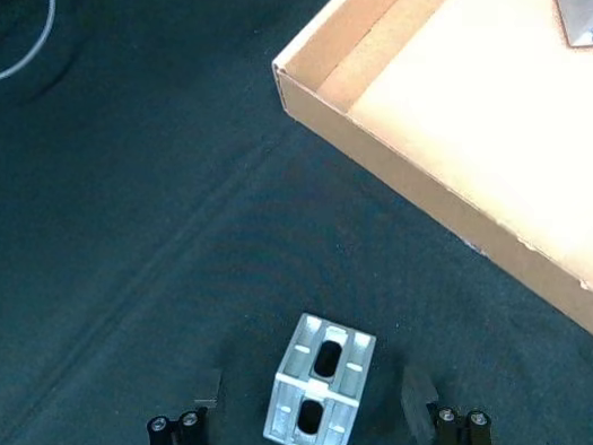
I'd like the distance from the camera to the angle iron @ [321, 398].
About 167 mm.
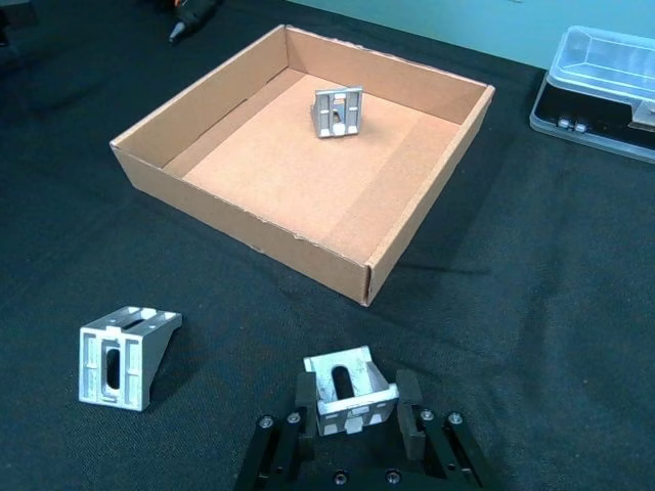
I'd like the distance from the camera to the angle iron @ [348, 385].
About 172 mm.
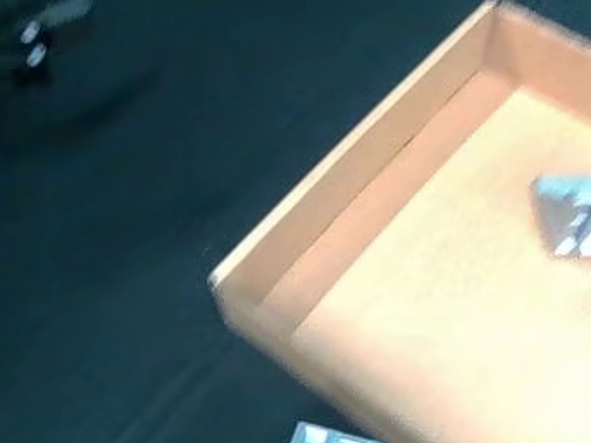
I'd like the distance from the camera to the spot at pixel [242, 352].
About 289 mm.
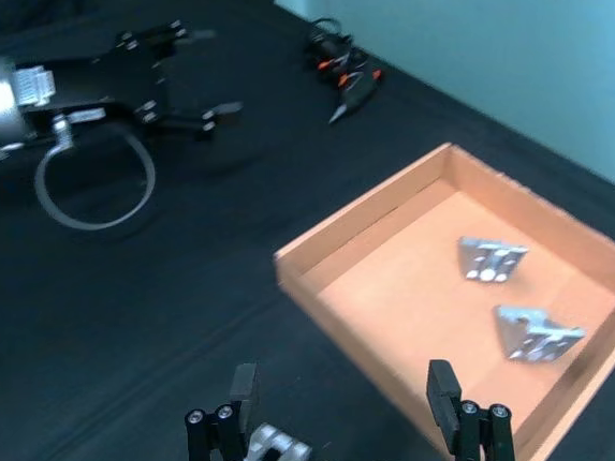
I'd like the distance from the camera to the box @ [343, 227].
About 344 mm.
